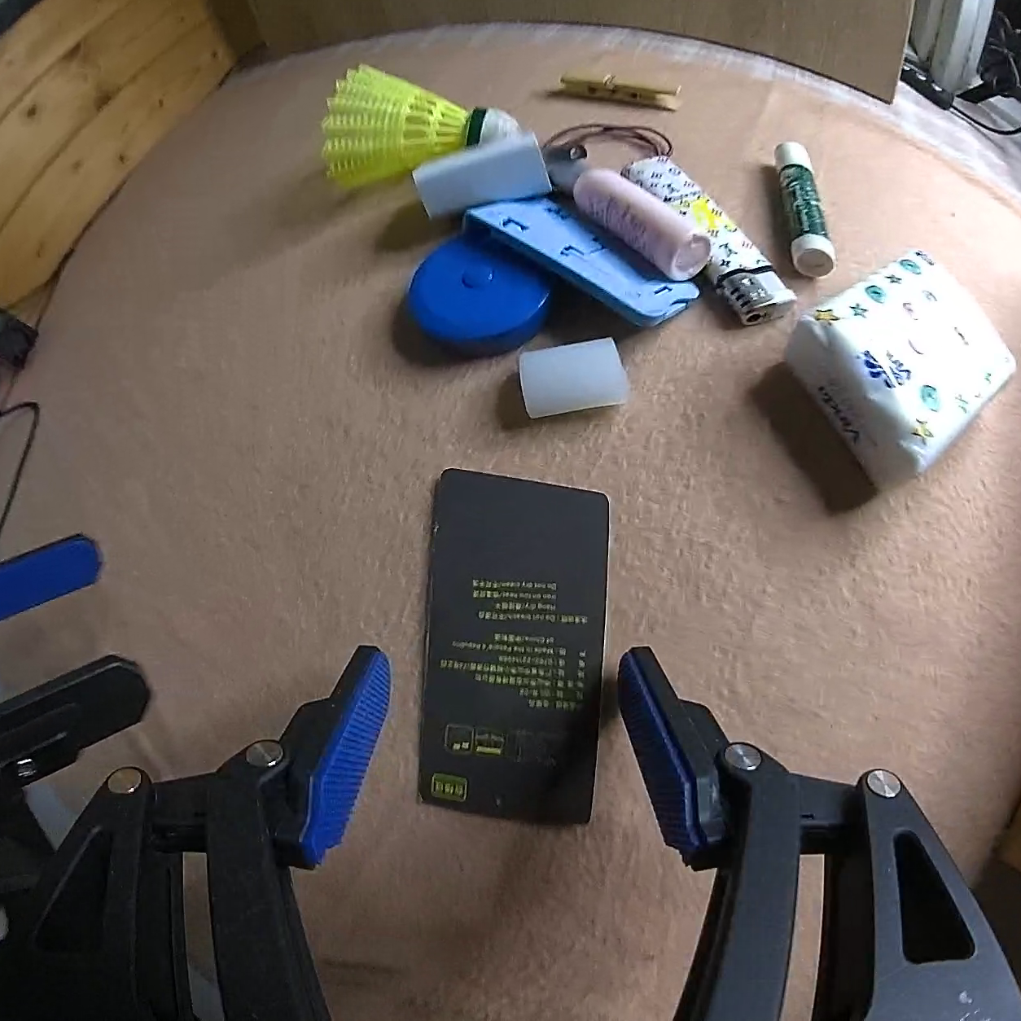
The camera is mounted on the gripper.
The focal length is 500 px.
Q1. Based on the image, is the black card more than 1.4 inches across?
A1. Yes

Q2. which direction does the patterned tube need to be dragged to reach the yellow shuttlecock, right or left?
A2. Left

Q3. Look at the patterned tube: is the black card to its left or its right in the photo?
A3. Left

Q4. In the image, going from the patterned tube to the black card, is the direction up or down?
A4. Down

